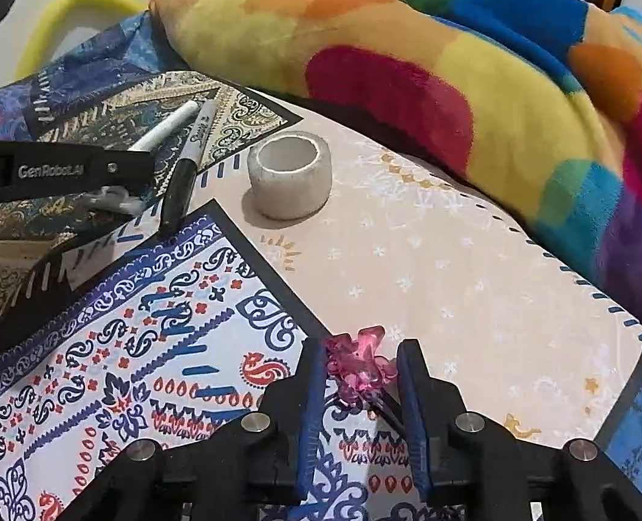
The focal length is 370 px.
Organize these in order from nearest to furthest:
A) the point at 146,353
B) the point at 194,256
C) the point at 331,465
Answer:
the point at 331,465 < the point at 146,353 < the point at 194,256

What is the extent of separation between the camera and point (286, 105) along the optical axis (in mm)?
233

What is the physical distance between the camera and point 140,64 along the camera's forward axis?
431 mm

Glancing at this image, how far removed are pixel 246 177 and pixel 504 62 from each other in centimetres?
18.6

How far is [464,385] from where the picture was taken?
11.8 cm

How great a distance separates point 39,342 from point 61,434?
0.047 meters

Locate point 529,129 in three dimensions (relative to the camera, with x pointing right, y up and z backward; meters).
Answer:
(0.125, 0.080, -0.191)

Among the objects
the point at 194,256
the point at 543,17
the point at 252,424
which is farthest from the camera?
the point at 543,17

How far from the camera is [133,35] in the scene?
43.0 cm

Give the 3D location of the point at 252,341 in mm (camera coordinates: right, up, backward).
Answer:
(-25, -29, -133)

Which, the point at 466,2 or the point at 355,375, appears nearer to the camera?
the point at 355,375

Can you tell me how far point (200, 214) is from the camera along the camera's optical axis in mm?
173

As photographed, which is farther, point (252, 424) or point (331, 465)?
point (331, 465)

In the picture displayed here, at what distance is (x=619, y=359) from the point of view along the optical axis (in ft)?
0.375

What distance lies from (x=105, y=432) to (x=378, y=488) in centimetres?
9.9

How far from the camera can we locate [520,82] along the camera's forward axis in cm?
19.8

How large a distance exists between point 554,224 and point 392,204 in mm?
104

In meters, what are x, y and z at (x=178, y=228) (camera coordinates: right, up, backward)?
(-0.068, 0.015, -0.169)

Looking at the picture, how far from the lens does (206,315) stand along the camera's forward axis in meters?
0.141

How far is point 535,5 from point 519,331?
0.279 m

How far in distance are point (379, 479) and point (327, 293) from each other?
71 mm

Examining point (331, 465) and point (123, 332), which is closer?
point (331, 465)

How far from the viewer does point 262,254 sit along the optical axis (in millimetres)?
157
